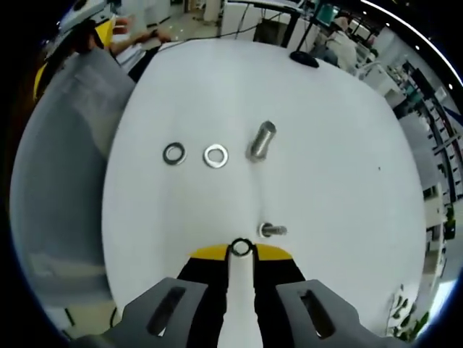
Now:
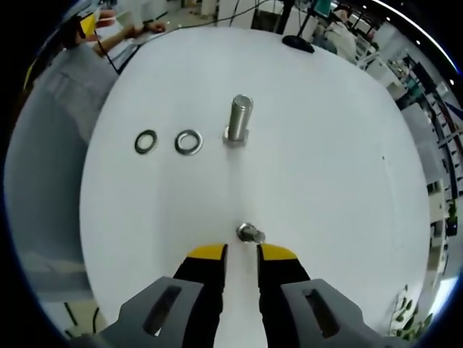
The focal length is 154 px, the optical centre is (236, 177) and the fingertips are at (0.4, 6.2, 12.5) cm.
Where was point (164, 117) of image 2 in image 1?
[185, 129]
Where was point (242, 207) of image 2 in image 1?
[262, 211]
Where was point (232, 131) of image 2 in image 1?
[255, 148]
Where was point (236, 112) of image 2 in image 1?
[262, 135]
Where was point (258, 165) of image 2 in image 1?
[275, 176]
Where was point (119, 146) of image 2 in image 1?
[146, 156]
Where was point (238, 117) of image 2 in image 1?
[263, 138]
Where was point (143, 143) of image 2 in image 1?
[171, 155]
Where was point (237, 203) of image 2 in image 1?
[258, 208]
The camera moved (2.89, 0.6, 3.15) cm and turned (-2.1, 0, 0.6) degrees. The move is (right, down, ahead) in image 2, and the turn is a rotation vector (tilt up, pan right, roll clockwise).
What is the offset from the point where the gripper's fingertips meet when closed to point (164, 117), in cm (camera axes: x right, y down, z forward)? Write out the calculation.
Match in image 1: (185, 129)
Lens distortion: too large to triangulate
Depth ≈ 18.8 cm
Right of the camera ≈ -10.2 cm
Down from the camera ≈ -8.5 cm
From the fingertips = (right, down, depth) - fingertips = (-10.2, -8.5, 18.8) - (0.4, 6.2, 12.5) = (-10.6, -14.7, 6.3) cm
Would the fingertips close on that exact spot? no
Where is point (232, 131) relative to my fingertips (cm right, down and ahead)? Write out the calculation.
Match in image 1: (255, 148)
Lens distortion: small
With the camera's turn undone = (255, 148) rotated by (2.1, 0, -0.6) degrees = (255, 142)
Shift in x = 255 - 232 = 23 px
Pixels from centre = 255 - 236 = 19 px
Depth = (focal length * move right - pixels from centre * move ahead) / shift = (154 * 2.89 - 19 * 3.15) / 23 = (445.06 - 59.85) / 23 = 385.21 / 23 = 16.7 cm
Right of the camera = (x - centre x) * depth / focal length = (232 - 236) * 16.7 / 154 = -0.4 cm
Down from the camera = (y - centre y) * depth / focal length = (131 - 177) * 16.7 / 154 = -5.0 cm
From the fingertips = (right, down, depth) - fingertips = (-0.4, -5.0, 16.7) - (0.4, 6.2, 12.5) = (-0.8, -11.2, 4.2) cm
Would the fingertips close on that exact spot? no
